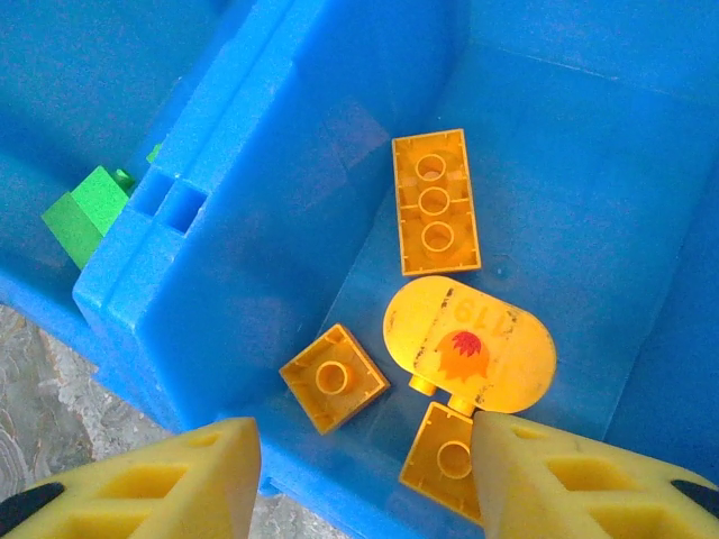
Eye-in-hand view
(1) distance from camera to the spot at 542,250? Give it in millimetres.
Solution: Roughly 194mm
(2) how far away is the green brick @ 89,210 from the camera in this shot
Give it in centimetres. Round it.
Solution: Roughly 19cm
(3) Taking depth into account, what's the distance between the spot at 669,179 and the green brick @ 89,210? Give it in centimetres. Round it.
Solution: Roughly 25cm
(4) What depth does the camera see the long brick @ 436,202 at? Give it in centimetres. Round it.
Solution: Roughly 19cm
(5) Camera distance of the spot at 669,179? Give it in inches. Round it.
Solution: Roughly 7in
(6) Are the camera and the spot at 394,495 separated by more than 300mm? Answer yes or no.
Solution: No
